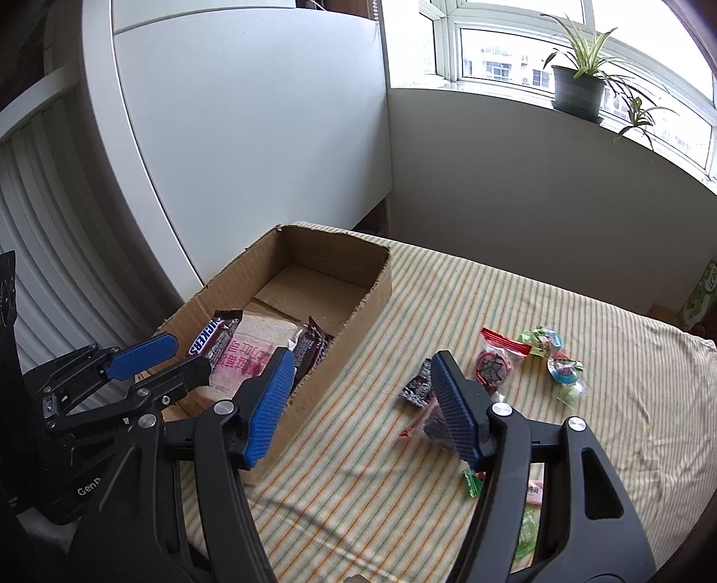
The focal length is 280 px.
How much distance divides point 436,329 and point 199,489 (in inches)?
10.45

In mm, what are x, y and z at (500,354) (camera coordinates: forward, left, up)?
(218, -126, -63)

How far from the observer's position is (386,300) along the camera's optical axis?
30.4cm

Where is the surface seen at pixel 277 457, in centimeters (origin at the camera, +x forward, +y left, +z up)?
(19.1, 7.0, -14.7)

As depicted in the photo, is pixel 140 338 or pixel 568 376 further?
pixel 140 338

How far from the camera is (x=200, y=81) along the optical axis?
0.760 ft

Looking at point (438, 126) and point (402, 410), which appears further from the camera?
point (438, 126)

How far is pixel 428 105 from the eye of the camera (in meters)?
0.58

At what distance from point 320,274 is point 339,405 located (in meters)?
0.18

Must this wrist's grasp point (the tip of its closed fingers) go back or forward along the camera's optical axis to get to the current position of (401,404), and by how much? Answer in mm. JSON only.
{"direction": "forward", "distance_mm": 97}

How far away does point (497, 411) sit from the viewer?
0.234ft

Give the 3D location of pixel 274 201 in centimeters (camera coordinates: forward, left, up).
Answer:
(43.0, 14.1, 13.5)

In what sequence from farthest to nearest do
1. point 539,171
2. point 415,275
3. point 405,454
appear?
point 539,171 → point 415,275 → point 405,454

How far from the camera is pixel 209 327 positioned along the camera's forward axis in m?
0.23

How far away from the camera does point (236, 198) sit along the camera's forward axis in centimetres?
35.9

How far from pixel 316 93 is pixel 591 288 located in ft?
2.92

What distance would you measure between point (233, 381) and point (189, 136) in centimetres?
28.6

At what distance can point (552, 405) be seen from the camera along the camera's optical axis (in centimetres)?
19.6

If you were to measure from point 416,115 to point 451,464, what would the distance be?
735 millimetres

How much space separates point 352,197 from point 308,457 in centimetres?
56.1

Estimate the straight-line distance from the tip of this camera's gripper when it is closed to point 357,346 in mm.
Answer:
141

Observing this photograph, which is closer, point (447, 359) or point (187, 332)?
point (447, 359)

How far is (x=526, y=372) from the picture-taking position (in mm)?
228

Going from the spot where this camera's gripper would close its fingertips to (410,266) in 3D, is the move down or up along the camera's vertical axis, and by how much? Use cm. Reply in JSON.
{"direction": "up", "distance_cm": 5.8}

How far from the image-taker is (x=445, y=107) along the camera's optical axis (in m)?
0.56

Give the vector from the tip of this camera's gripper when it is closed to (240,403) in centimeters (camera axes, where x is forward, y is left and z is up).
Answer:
(-5.3, 3.9, -0.2)

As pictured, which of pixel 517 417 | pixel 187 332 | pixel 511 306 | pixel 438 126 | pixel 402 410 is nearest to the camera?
pixel 517 417
